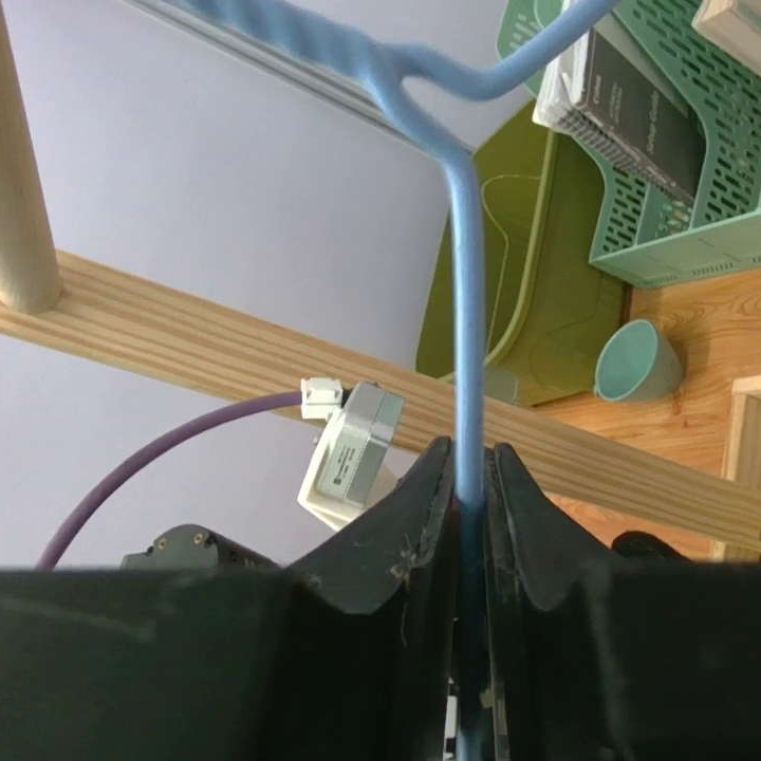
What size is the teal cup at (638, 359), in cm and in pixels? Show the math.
True size ≈ 9.0 cm
Edge pixels: (638, 319), (638, 400)
Size in pixels = 400 - 319 = 81 px
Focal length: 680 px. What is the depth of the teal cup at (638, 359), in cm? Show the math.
Depth = focal length · true size / size in pixels = 680 · 9.0 / 81 = 75.6 cm
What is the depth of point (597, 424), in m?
0.83
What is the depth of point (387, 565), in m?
0.08
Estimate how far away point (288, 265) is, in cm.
95.8
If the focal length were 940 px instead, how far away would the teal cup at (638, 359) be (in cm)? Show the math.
Depth = focal length · true size / size in pixels = 940 · 9.0 / 81 = 104.4 cm
